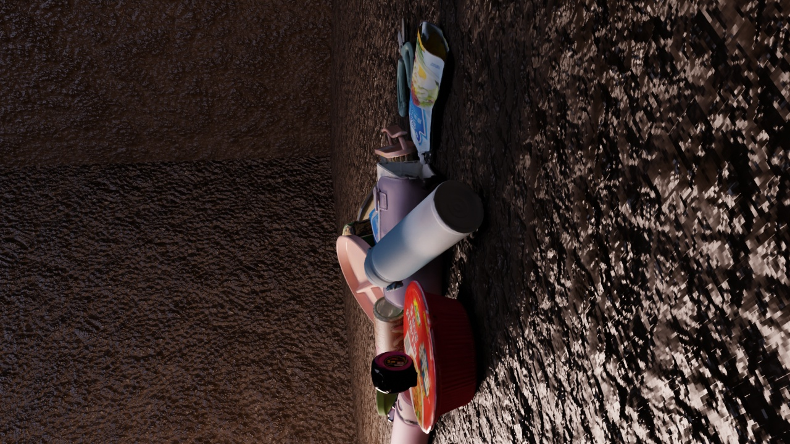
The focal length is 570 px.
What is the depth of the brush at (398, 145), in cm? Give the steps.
Edges: (374, 150), (416, 150)
Physical span across the view ≈ 7.3 cm
Span in the image = 416 - 374 = 42 px
Distance from the camera = focal length · physical span / span in the image = 570 · 7.3 / 42 = 99.1 cm
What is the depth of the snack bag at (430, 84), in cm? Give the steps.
Edges: (439, 28), (421, 162)
Physical span across the view ≈ 19.2 cm
Span in the image = √((439 - 421)² + (162 - 28)²) = 135 px
Distance from the camera = focal length · physical span / span in the image = 570 · 19.2 / 135 = 81.1 cm
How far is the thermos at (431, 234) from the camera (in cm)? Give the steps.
Edges: (372, 284), (474, 191)
Physical span across the view ≈ 17.1 cm
Span in the image = √((474 - 372)² + (284 - 191)²) = 138 px
Distance from the camera = focal length · physical span / span in the image = 570 · 17.1 / 138 = 70.6 cm
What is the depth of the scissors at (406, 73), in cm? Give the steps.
Edges: (405, 21), (402, 117)
Physical span across the view ≈ 16.5 cm
Span in the image = √((405 - 402)² + (117 - 21)²) = 96 px
Distance from the camera = focal length · physical span / span in the image = 570 · 16.5 / 96 = 98.0 cm
